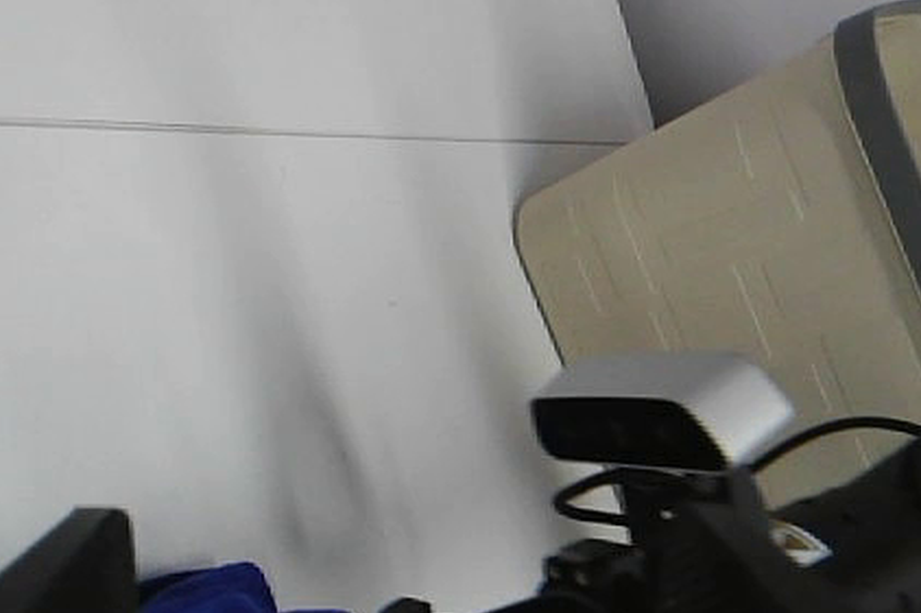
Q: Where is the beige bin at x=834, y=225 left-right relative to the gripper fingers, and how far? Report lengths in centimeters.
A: Right by 20.5 centimeters
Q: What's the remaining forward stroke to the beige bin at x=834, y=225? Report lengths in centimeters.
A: Approx. 36.9 centimeters
